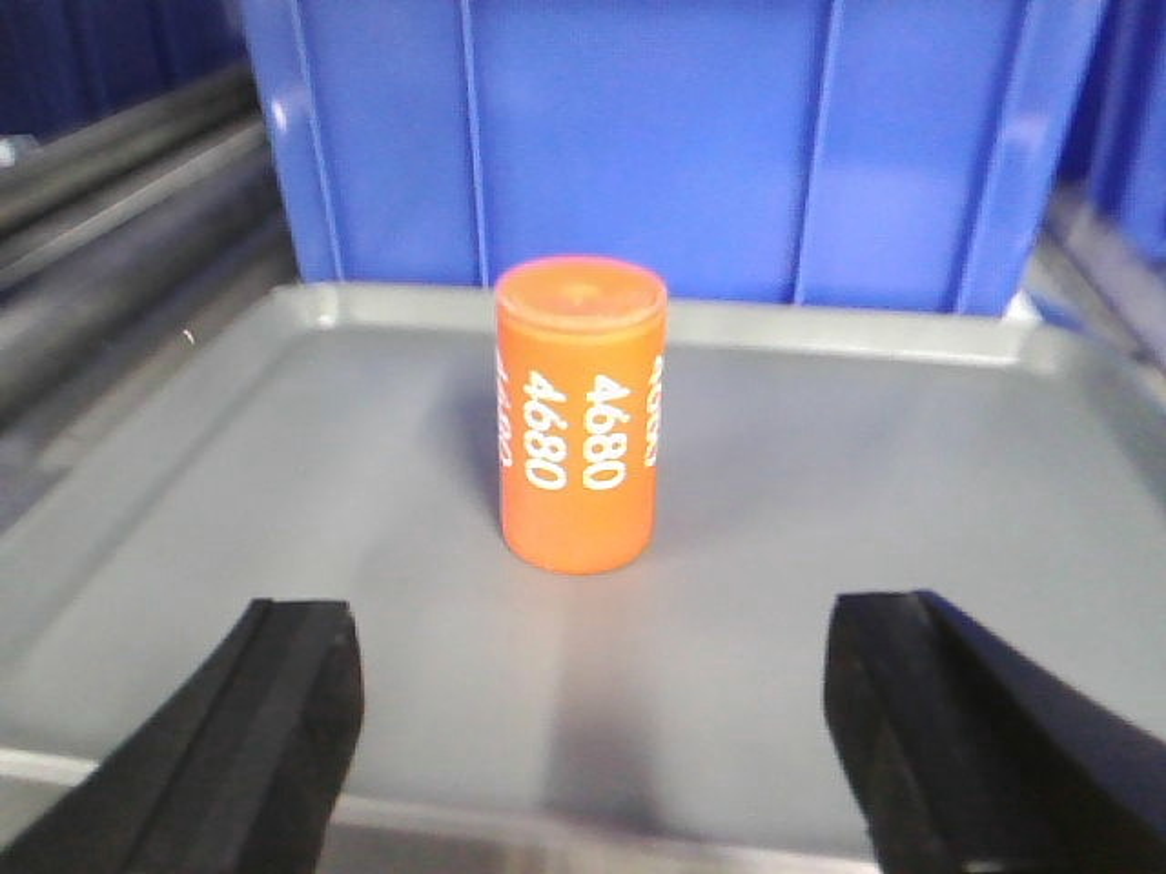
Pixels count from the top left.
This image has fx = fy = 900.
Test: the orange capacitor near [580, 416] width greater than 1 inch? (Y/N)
Y
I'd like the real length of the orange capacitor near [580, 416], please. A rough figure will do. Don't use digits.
four inches
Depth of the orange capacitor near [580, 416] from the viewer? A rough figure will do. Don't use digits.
nine inches
